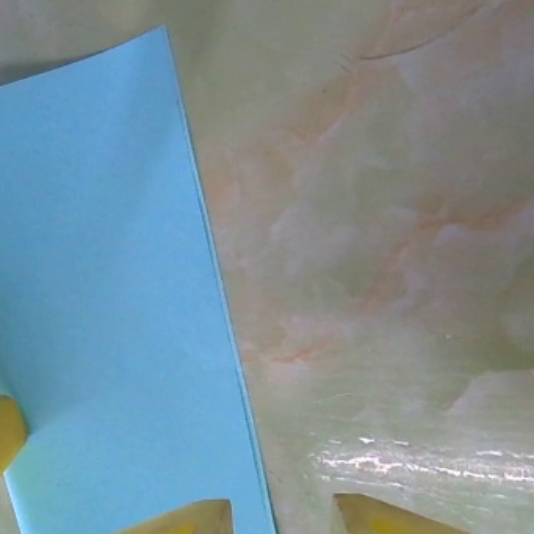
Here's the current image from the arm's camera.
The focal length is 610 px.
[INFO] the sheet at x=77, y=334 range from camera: 171mm.
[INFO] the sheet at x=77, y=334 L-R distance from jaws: 56mm to the left.
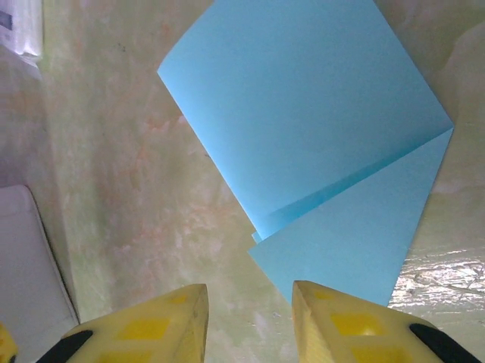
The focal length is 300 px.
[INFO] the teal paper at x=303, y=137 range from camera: 141mm.
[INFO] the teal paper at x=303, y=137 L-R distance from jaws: 26mm to the right.
